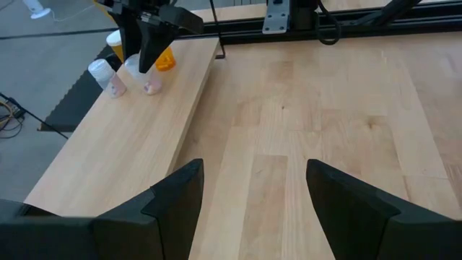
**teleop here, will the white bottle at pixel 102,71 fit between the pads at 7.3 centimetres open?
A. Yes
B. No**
A

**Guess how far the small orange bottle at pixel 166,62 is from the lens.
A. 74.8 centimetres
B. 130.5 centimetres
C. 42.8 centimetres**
C

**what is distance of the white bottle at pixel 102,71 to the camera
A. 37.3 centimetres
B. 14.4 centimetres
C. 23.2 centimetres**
A

